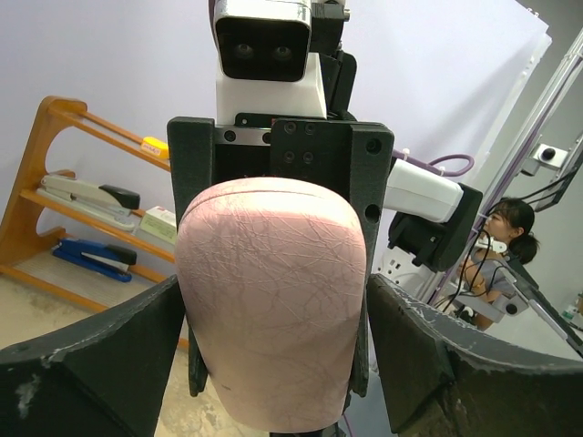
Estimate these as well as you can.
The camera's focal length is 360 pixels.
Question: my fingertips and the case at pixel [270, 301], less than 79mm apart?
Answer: yes

